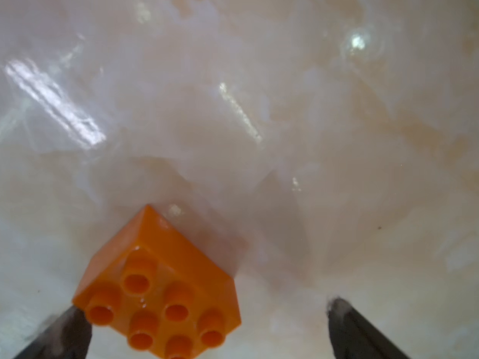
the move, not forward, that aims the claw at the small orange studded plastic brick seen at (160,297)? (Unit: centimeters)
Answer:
Left by 1.5 cm, up by 1.8 cm
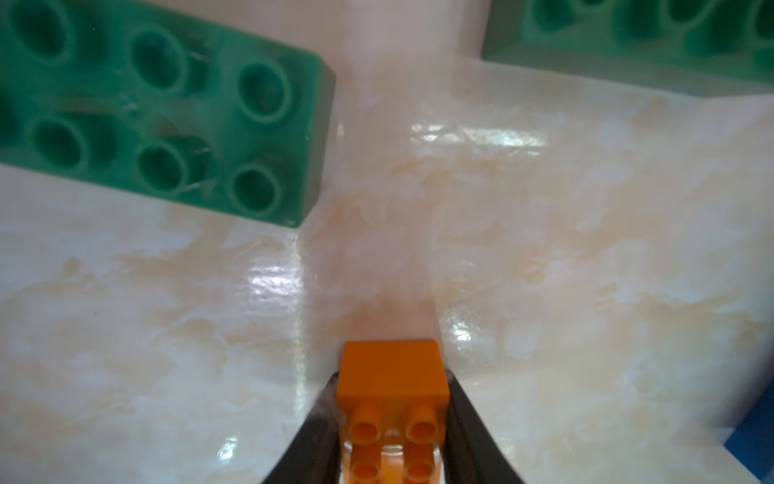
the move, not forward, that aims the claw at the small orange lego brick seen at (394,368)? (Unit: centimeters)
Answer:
Right by 0.2 cm, up by 1.7 cm
